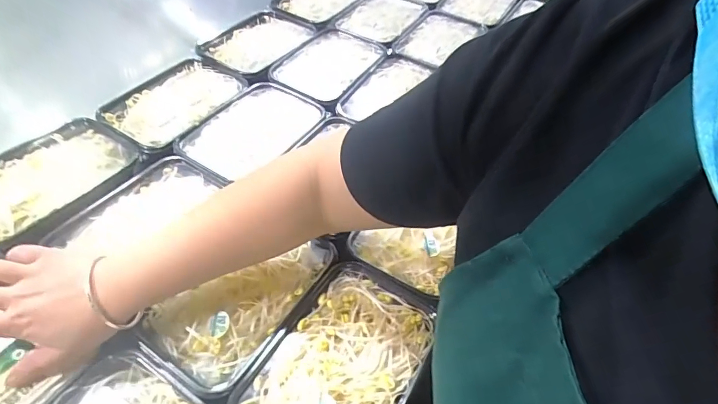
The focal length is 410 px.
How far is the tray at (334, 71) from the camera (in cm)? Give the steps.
Edge pixels: (270, 76), (385, 51)
Actual size ≈ 18.8 cm
Size in the image = √((385 - 270)² + (76 - 51)²) = 118 px
Depth = focal length · actual size / size in the image = 410 · 18.8 / 118 = 65.3 cm
